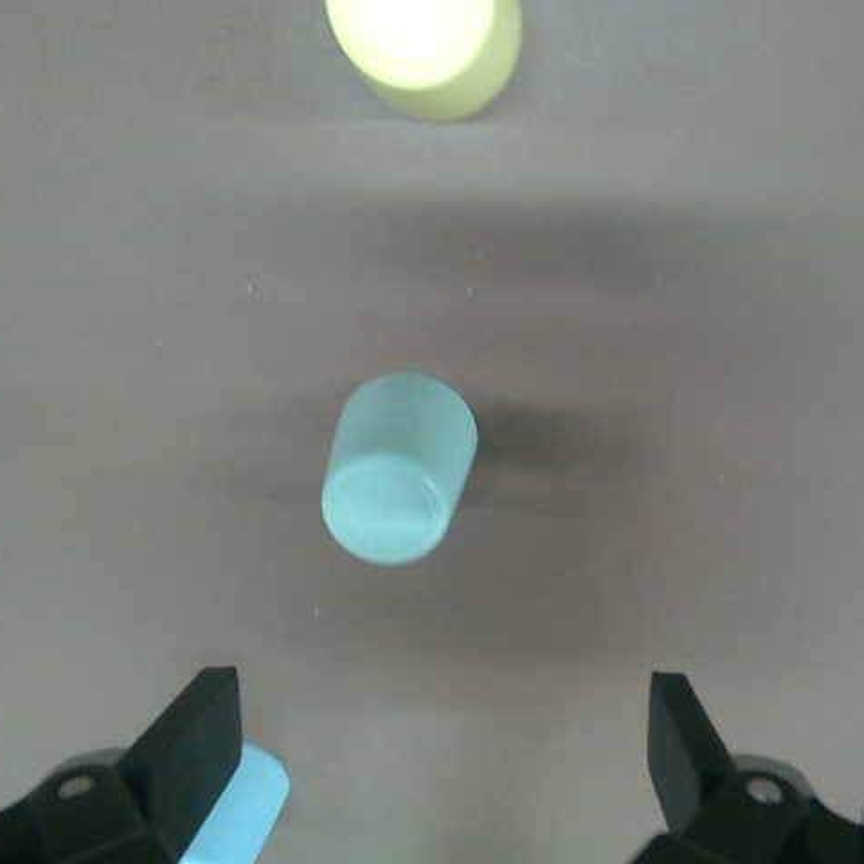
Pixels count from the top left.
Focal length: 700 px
Q1. Side offset from my fingertips to the blue cup at <404, 454>?
A1. left by 2.8 centimetres

Q2. Side offset from my fingertips to the yellow cup at <434, 58>?
A2. left by 1.0 centimetres

Q3. What's the forward offset of the blue cup at <404, 454> from the fingertips along the tool axis?
A3. 14.3 centimetres

Q4. In this camera frame, is the yellow cup at <434, 58> above or below where the gripper is pointing, i.e. should it move up or down?
A4. up

